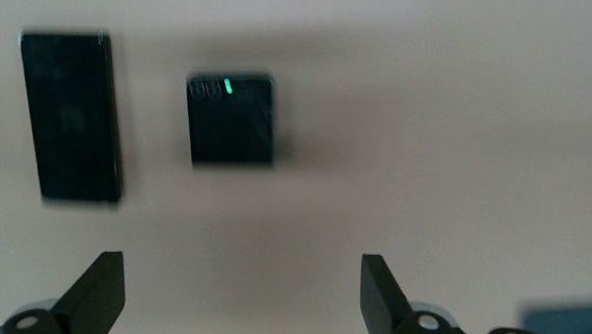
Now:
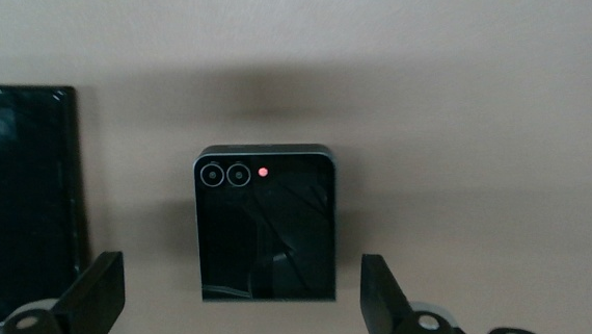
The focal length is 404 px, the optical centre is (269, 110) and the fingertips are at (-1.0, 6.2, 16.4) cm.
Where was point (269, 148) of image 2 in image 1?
[233, 73]
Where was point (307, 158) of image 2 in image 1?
[257, 83]
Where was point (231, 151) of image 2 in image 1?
[209, 75]
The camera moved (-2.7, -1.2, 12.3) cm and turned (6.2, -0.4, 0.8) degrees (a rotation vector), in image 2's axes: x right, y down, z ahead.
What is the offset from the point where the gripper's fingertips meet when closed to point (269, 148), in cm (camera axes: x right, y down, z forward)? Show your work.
Match in image 1: (233, 73)
Lens distortion: small
Without the rotation = (233, 73) rotated by (-6.2, 0.4, -0.8) degrees = (236, 117)
Disparity in x = 236 - 269 = -33 px
Pixels from centre = 236 - 269 = -33 px
Depth = (focal length × move right - pixels from centre × move ahead) / disparity = (404 × (-2.7) - (-33) × 12.3) / (-33) = (-1090.8 - (-405.9)) / (-33) = -684.9 / (-33) = 20.8 cm
Right of the camera = (x - centre x) × depth / focal length = (269 - 269) × 20.8 / 404 = 0.0 cm
Down from the camera = (y - centre y) × depth / focal length = (148 - 110) × 20.8 / 404 = 2.0 cm
Offset = (right, down, depth) - fingertips = (0.0, 2.0, 20.8) - (-1.0, 6.2, 16.4) = (1.0, -4.2, 4.4) cm
Between the fingers? no
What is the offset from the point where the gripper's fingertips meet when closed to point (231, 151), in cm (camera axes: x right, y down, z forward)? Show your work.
Match in image 1: (209, 75)
Lens distortion: small
Without the rotation = (209, 75) rotated by (-6.2, 0.4, -0.8) degrees = (212, 120)
Disparity in y = 120 - 151 = -31 px
Pixels from centre = 120 - 110 = 10 px
Depth = (focal length × move down - pixels from centre × move ahead) / disparity = (404 × (-1.2) - 10 × 12.3) / (-31) = (-484.8 - 123) / (-31) = -607.8 / (-31) = 19.6 cm
Right of the camera = (x - centre x) × depth / focal length = (231 - 269) × 19.6 / 404 = -1.8 cm
Down from the camera = (y - centre y) × depth / focal length = (151 - 110) × 19.6 / 404 = 2.0 cm
Offset = (right, down, depth) - fingertips = (-1.8, 2.0, 19.6) - (-1.0, 6.2, 16.4) = (-0.8, -4.2, 3.2) cm
Between the fingers? no
